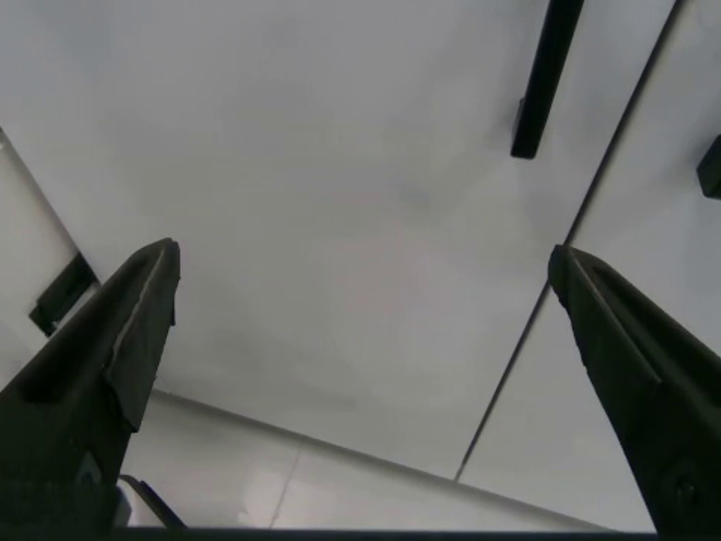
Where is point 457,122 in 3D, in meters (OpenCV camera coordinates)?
(0.047, -0.073, 0.243)

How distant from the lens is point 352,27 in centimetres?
22.9

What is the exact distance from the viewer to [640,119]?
219 millimetres

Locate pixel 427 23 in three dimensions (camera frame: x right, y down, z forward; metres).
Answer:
(0.029, -0.109, 0.216)

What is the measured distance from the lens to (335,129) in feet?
0.881

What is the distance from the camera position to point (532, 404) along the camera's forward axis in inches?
15.54

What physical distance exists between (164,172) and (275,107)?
11.5cm

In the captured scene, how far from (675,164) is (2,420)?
26.1 centimetres

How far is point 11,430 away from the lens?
2.56 inches

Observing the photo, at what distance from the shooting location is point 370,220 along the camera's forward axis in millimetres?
307

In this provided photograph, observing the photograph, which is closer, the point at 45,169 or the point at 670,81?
the point at 670,81

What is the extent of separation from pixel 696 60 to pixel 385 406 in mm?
361

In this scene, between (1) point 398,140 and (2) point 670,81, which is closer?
(2) point 670,81

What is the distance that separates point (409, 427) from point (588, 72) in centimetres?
36.6

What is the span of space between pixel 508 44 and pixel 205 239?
26.0 centimetres

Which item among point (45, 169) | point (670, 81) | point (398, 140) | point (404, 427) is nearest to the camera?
point (670, 81)

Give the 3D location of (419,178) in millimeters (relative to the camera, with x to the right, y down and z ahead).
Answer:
(32, -51, 273)

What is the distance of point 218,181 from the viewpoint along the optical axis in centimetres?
32.7

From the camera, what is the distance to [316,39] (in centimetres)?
23.7

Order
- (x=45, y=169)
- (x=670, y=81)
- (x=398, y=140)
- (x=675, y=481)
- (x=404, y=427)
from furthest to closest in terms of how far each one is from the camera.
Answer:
(x=404, y=427) > (x=45, y=169) > (x=398, y=140) > (x=670, y=81) > (x=675, y=481)

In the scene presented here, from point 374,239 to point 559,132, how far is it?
0.127m

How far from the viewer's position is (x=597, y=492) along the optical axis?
1.530 ft

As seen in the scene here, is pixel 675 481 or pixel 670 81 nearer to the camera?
pixel 675 481
